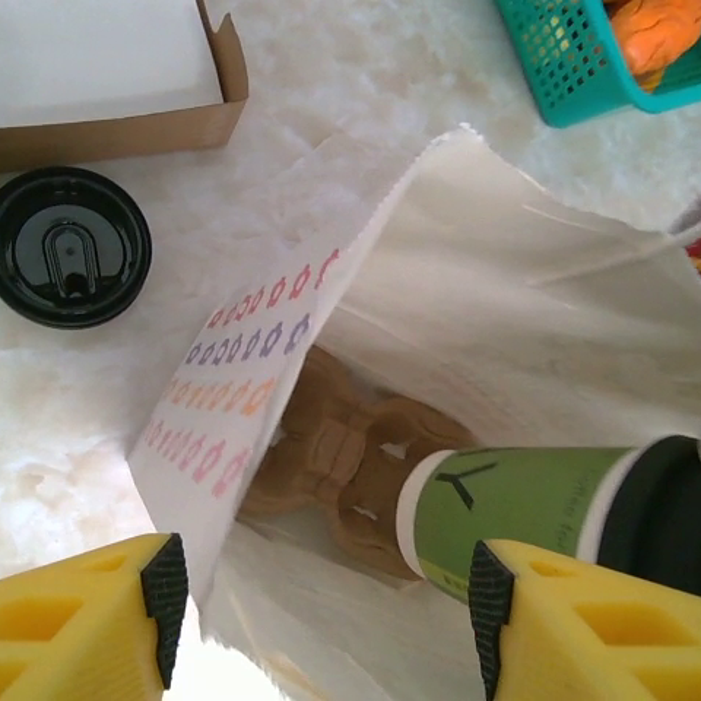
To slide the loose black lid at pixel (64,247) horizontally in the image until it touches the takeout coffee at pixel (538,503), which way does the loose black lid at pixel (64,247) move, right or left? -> right
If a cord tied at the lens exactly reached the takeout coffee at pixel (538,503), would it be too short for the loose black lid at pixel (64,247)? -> yes
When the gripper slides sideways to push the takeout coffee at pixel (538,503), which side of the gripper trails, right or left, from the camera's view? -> left
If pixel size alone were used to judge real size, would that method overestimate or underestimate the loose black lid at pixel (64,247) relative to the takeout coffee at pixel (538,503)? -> underestimate
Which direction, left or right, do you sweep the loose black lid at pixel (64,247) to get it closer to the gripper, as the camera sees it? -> right
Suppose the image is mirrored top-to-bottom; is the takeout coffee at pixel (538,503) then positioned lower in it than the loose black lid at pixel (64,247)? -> no
